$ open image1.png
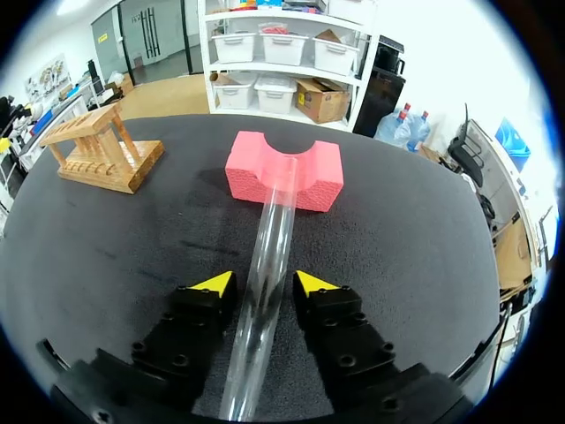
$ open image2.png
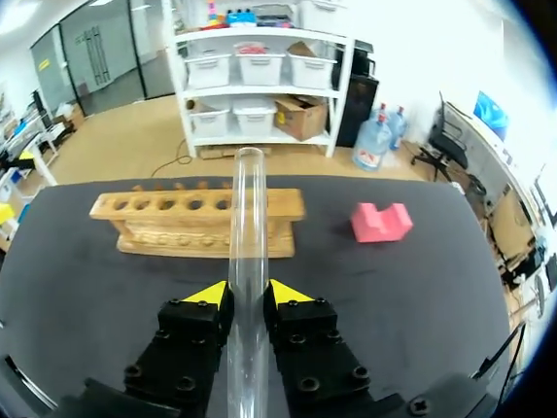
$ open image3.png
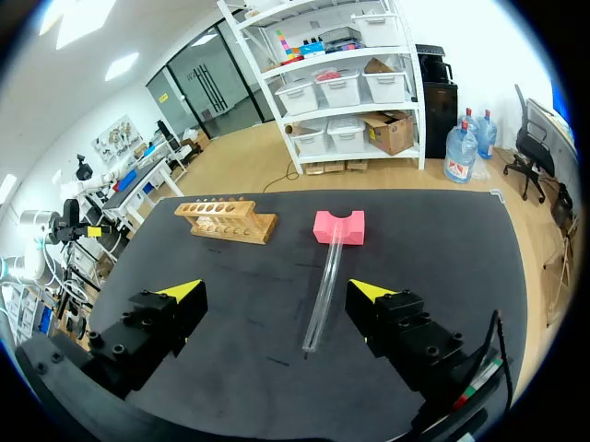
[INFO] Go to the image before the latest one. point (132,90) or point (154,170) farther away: point (132,90)
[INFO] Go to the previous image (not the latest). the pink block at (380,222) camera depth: 256 mm
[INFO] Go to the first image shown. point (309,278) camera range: 94 mm
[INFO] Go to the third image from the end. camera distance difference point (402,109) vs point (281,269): 1098 mm
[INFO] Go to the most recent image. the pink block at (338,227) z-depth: 297 mm
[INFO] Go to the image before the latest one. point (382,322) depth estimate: 203 mm
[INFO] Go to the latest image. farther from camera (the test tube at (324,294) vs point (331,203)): point (331,203)
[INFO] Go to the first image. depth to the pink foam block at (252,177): 128 mm
